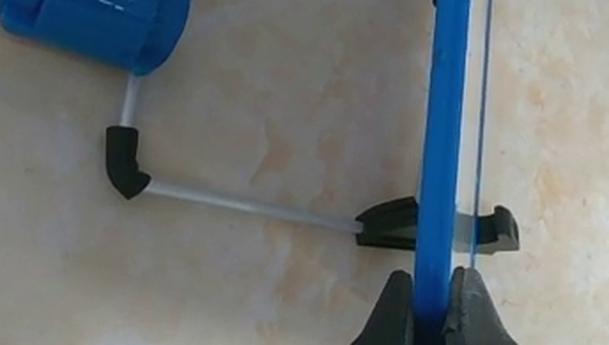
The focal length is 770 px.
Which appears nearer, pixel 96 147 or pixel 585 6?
pixel 96 147

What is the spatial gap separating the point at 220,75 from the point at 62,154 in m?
0.067

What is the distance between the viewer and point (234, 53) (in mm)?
316

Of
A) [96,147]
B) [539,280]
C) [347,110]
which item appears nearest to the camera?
[96,147]

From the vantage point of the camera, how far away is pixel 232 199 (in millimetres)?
303

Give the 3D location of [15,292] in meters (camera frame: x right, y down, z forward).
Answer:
(-0.092, 0.039, 0.265)

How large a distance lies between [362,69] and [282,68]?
0.129ft

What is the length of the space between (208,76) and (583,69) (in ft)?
0.723

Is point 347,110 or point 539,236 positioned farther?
point 539,236

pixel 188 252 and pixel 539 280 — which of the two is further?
pixel 539 280

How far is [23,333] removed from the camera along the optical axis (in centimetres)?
26.3

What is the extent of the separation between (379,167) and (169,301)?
108 mm

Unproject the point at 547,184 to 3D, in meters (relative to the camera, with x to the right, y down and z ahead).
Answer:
(0.127, 0.006, 0.384)

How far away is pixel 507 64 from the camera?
1.267 feet

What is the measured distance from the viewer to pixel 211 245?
0.974 feet

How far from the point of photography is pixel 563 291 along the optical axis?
1.235ft

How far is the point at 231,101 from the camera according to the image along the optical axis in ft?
1.022

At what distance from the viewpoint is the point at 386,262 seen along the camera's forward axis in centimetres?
33.1

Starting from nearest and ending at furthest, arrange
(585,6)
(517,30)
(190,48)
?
(190,48) < (517,30) < (585,6)

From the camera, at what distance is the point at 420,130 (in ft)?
1.156

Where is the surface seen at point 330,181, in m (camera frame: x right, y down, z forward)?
(0.012, 0.004, 0.325)

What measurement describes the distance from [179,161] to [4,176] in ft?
0.192

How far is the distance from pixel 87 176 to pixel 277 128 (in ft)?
0.250
